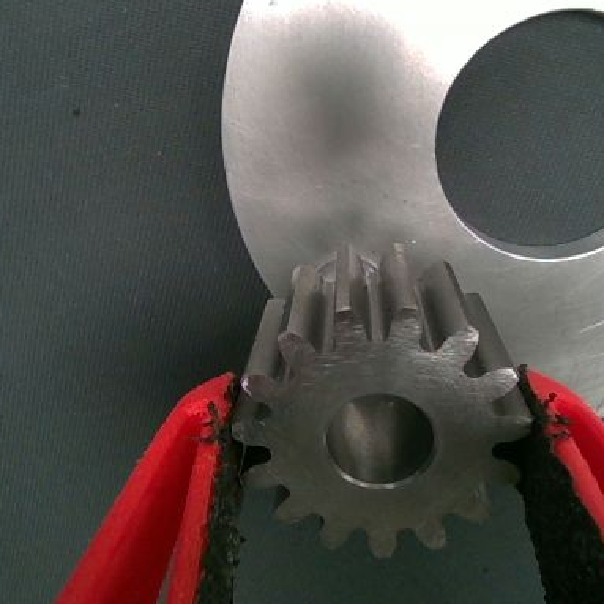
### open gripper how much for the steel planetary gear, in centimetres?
4

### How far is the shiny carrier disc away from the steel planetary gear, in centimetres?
7

